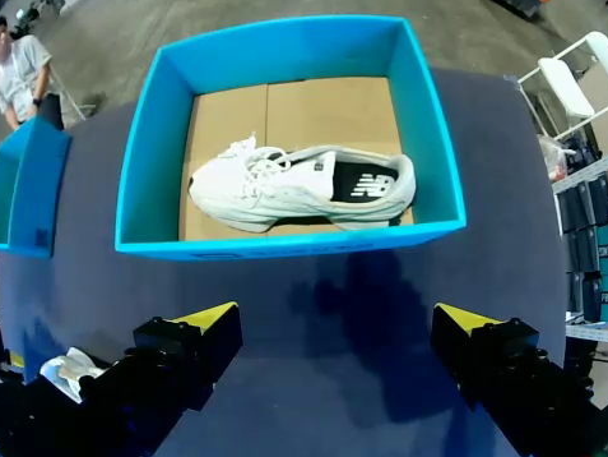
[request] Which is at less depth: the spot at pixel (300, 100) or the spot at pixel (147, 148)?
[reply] Going with the spot at pixel (147, 148).
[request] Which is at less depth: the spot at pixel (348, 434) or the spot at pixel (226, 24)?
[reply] Going with the spot at pixel (348, 434).
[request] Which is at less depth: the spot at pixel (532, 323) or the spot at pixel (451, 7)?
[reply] Going with the spot at pixel (532, 323).
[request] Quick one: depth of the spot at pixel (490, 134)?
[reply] Its depth is about 0.376 m.
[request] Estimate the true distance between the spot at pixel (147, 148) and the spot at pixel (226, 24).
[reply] They're about 1.818 m apart.
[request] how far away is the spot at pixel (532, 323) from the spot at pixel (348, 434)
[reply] Looks like 0.355 m.
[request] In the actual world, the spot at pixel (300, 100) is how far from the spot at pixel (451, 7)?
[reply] About 2.203 m, straight-line.
